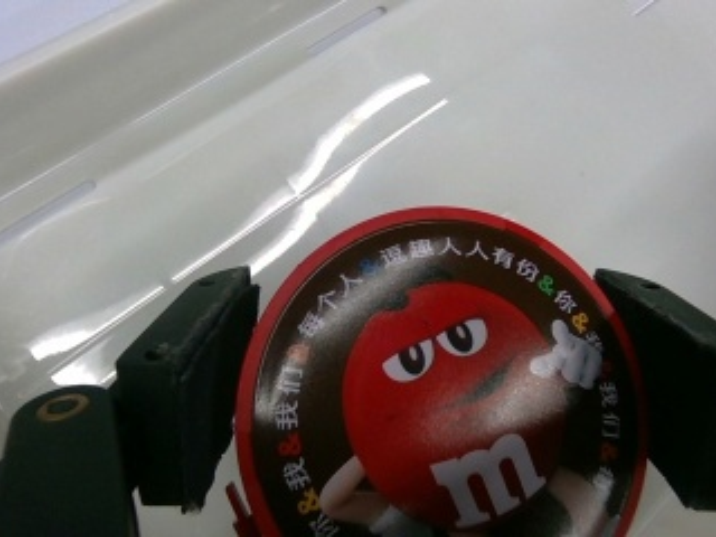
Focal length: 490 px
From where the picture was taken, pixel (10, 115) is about 12.7 cm away.
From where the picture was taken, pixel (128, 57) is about 13.4 cm away.
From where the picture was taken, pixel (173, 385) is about 6.6 cm away.
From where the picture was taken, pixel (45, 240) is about 14.8 cm away.
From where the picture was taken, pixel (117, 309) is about 14.5 cm away.
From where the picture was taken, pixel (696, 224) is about 17.0 cm away.
